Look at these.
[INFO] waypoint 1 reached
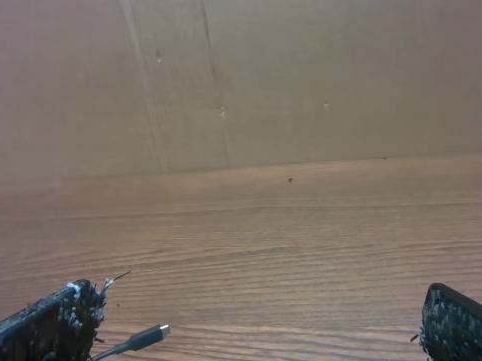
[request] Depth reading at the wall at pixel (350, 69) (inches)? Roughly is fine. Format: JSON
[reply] {"estimate_in": 21}
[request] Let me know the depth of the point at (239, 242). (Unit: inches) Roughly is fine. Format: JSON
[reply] {"estimate_in": 17}
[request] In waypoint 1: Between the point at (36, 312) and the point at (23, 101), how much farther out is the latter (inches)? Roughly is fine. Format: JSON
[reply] {"estimate_in": 24}
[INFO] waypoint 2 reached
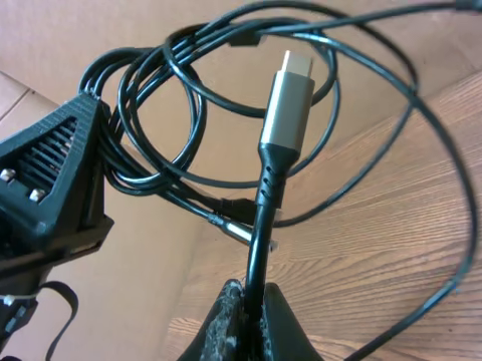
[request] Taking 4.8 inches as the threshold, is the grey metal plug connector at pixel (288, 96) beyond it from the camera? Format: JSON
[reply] {"estimate": false}
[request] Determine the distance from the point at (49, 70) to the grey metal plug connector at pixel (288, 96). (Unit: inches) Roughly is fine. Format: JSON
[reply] {"estimate_in": 35}
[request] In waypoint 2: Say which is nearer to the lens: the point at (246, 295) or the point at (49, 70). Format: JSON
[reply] {"estimate": "point at (246, 295)"}
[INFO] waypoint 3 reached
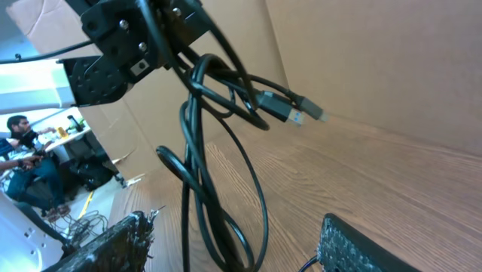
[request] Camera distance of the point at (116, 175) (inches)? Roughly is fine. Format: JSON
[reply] {"estimate_in": 133}
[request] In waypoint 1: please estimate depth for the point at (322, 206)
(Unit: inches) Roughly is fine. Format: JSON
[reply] {"estimate_in": 19}
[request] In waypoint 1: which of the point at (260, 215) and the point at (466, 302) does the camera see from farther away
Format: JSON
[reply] {"estimate": "point at (260, 215)"}
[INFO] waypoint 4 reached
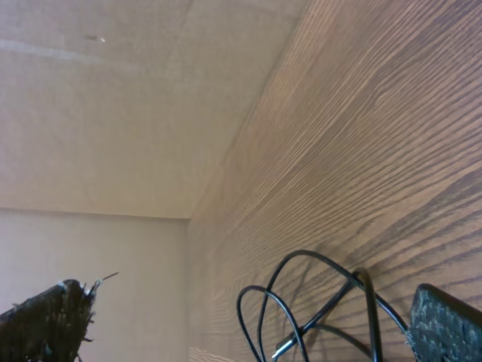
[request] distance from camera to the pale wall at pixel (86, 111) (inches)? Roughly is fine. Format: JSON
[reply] {"estimate_in": 21}
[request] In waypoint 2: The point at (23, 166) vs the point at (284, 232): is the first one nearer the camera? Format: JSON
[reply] {"estimate": true}
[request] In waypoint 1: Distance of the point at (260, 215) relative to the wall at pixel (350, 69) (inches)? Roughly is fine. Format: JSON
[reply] {"estimate_in": 11}
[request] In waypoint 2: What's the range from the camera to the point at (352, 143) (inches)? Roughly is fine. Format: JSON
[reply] {"estimate_in": 24}
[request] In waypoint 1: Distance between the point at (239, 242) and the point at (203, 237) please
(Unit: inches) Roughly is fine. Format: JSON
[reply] {"estimate_in": 2}
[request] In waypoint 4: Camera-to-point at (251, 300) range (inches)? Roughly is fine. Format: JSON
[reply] {"estimate_in": 19}
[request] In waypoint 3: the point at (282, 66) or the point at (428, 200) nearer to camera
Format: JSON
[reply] {"estimate": "point at (428, 200)"}
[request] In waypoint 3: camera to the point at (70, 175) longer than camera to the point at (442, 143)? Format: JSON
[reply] {"estimate": true}
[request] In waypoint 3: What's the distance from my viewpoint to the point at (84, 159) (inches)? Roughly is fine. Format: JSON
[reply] {"estimate_in": 128}
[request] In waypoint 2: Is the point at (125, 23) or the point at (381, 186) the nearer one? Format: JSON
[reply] {"estimate": "point at (381, 186)"}
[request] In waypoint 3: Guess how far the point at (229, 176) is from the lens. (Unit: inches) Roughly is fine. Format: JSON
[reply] {"estimate_in": 29}
